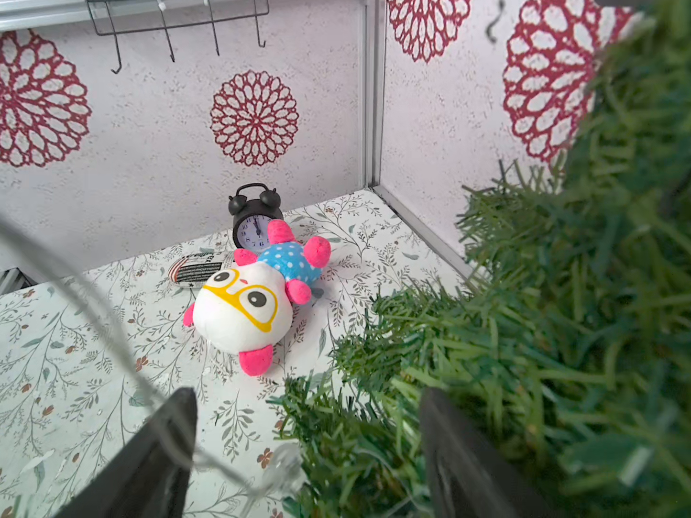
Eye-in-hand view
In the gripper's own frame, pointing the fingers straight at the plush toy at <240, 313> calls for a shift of 0.081 m to the left and 0.163 m down.
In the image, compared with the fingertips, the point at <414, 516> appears lower.
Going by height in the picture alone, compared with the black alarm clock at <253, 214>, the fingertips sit lower.
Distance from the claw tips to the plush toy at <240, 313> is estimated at 0.290 m.
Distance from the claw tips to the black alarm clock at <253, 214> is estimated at 0.439 m.
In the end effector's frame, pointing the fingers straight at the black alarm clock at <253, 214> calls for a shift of 0.093 m to the left and 0.129 m down.
